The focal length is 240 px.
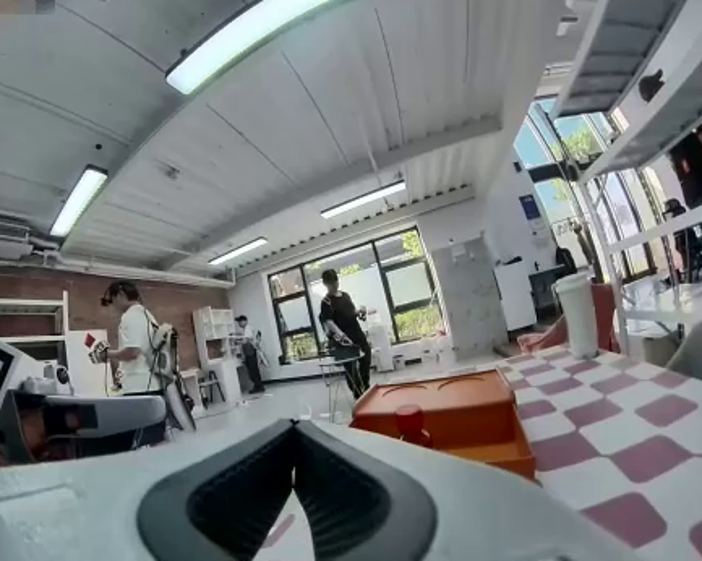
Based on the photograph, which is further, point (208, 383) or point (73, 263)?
point (208, 383)

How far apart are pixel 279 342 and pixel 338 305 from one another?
8.752 ft

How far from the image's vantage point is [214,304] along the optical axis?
4933 mm

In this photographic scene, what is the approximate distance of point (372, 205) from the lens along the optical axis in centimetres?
443.3

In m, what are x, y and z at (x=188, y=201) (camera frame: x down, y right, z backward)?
(-1.060, -2.021, -2.642)

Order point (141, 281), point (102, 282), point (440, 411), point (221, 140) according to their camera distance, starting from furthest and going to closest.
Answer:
point (141, 281) → point (102, 282) → point (221, 140) → point (440, 411)

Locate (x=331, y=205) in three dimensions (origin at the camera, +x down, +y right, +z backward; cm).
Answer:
(-124.8, -29.7, -399.1)

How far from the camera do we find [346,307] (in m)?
2.737

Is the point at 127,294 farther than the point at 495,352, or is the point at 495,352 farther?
the point at 495,352

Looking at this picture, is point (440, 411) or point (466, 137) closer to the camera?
point (440, 411)

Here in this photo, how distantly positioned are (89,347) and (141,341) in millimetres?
1950

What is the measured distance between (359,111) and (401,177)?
5.459ft

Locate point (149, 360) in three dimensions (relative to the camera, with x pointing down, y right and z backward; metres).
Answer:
(0.567, -1.416, -1.318)

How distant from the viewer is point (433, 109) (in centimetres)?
245.0

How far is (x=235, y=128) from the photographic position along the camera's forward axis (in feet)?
6.398

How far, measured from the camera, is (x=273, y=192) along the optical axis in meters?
3.132

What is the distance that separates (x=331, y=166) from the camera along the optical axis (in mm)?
3001

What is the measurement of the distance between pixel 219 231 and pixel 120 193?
5.361ft

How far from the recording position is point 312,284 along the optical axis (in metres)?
4.943

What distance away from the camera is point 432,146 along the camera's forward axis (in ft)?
9.458

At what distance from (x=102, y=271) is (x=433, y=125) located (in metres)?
4.994

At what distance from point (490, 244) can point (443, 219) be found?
0.959m

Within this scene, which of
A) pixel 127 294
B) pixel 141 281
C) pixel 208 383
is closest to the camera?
pixel 127 294
